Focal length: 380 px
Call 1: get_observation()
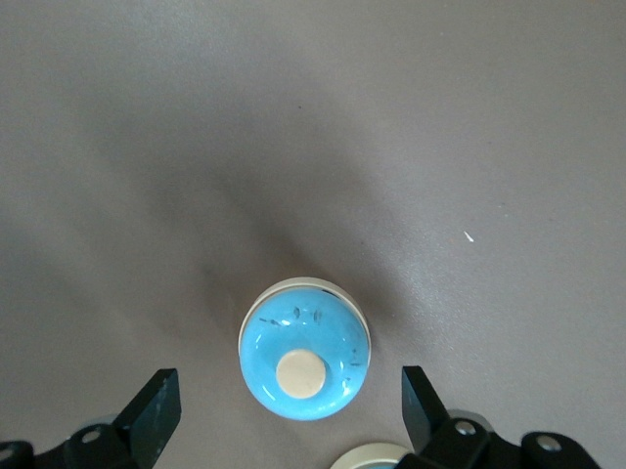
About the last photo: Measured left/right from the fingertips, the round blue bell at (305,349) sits 7 millimeters right.
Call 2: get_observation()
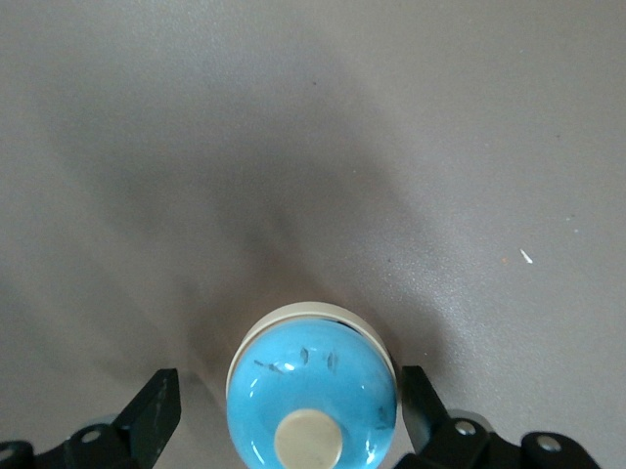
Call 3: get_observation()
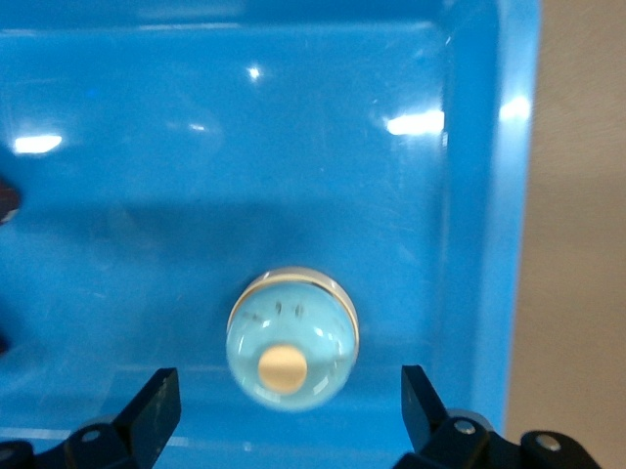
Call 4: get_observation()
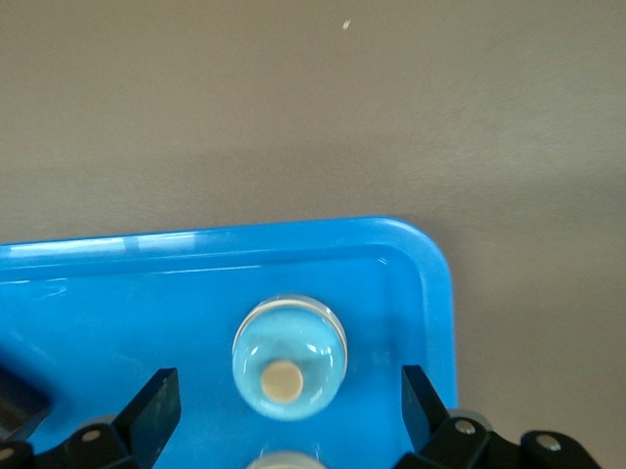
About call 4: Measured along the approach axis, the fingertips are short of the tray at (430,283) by 22 millimeters.
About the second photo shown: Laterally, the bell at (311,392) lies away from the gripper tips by 9 millimeters right.
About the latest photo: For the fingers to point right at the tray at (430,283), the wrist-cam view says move up.
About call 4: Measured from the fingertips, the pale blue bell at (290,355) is 13 millimeters away.
